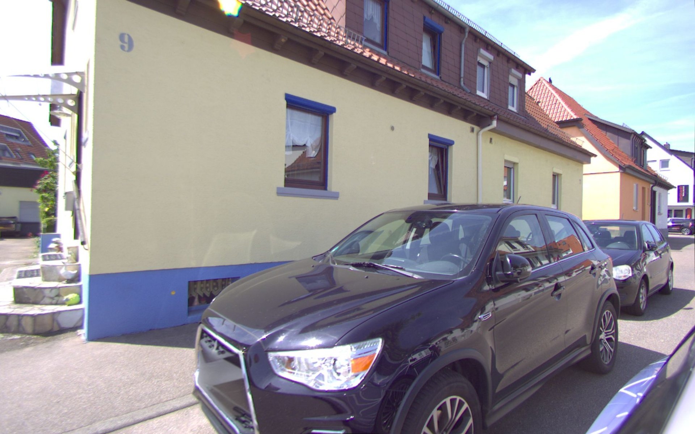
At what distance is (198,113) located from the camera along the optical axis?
4530 millimetres

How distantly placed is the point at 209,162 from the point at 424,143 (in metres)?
4.49

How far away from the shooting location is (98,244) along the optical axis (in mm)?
3852

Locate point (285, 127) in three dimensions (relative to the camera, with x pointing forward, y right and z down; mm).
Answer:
(5320, -846, -1220)

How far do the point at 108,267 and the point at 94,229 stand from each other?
430 millimetres

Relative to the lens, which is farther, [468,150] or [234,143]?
[468,150]

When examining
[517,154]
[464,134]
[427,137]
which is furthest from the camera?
[517,154]

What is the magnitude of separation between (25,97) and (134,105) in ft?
8.84

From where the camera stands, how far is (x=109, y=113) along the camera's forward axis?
3.91 metres

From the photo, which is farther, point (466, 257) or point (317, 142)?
point (317, 142)

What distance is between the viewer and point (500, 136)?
9.59m

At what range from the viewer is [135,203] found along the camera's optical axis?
4082mm

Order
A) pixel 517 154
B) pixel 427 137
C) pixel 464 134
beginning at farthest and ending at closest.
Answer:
pixel 517 154
pixel 464 134
pixel 427 137

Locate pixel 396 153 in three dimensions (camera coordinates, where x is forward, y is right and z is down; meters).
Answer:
(6.94, 1.04, -1.11)

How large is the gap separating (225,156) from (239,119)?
1.72 feet

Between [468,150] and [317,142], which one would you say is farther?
[468,150]

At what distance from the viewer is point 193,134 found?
4.50m

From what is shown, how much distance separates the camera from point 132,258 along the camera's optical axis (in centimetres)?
406

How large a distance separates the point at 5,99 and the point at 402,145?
20.7 feet

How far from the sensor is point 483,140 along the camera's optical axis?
9.04 m

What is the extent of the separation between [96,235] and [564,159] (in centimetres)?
1380

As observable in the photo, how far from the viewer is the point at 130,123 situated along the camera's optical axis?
4053 mm

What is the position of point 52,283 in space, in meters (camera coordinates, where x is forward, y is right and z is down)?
(4.36, -3.52, 0.82)
